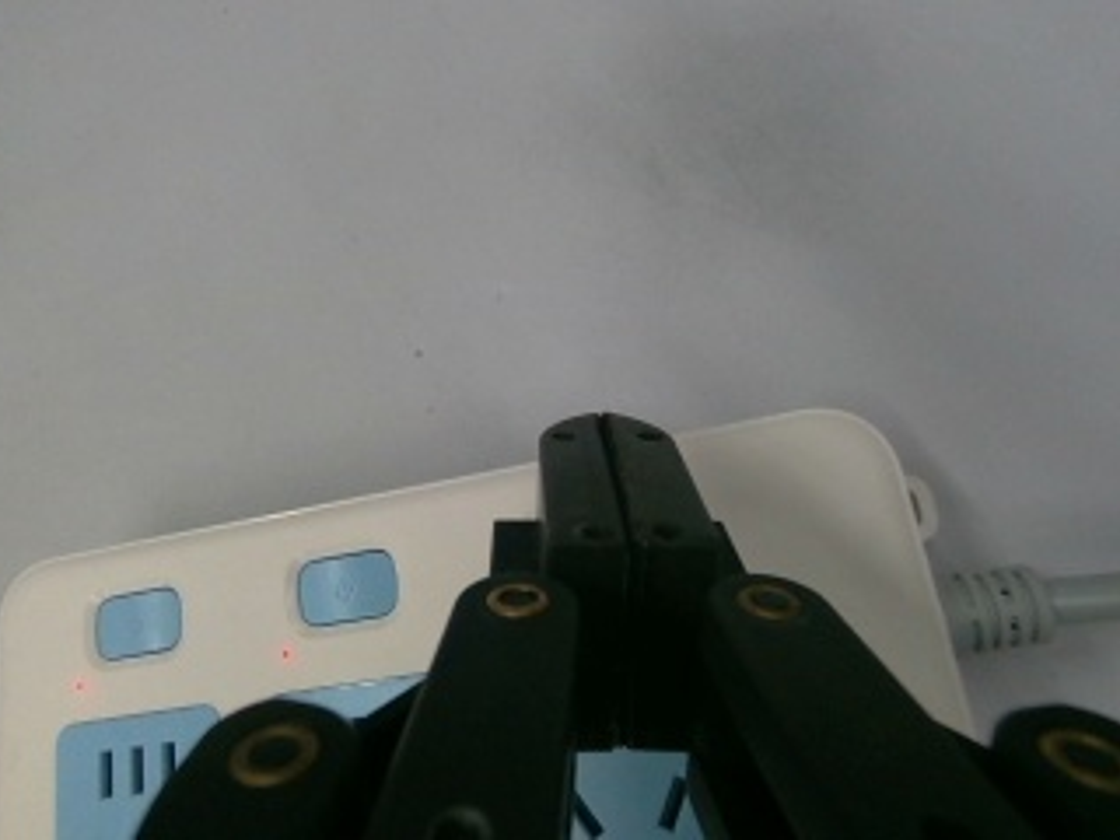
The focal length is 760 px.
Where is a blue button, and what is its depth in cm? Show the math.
Position in the image: (348, 586)
Edge pixels: (342, 559), (353, 621)
Size in pixels = sqrt((353 - 342)^2 + (621 - 559)^2) = 63 px
Physical size: about 1.1 cm
Depth = focal length * physical size / size in pixels = 760 * 1.1 / 63 = 13.3 cm
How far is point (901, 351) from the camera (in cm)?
14.4
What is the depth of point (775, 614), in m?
0.068
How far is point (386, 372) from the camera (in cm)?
17.0
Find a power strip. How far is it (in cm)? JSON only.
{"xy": [159, 631], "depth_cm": 13.8}
